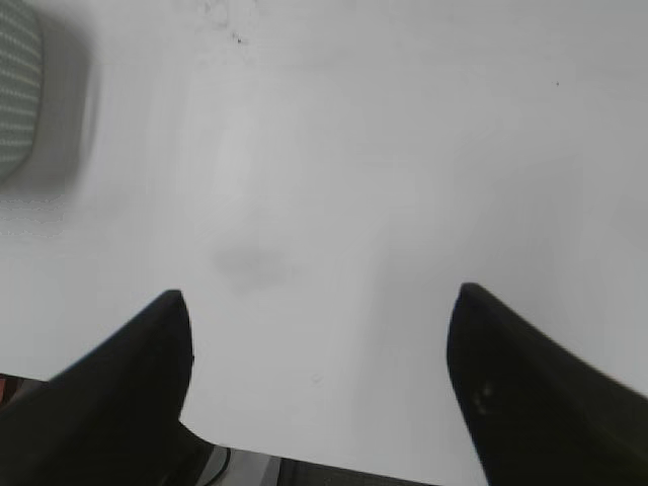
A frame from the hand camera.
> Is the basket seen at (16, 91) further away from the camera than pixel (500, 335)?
yep
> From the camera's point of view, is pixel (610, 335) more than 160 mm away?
yep
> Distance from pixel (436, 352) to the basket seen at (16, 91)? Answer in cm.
About 34 cm.
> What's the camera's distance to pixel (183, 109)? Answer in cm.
36 cm, roughly.
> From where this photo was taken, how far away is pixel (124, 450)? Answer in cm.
Somewhere near 8 cm.
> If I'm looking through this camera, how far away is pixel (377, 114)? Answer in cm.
Around 35 cm.
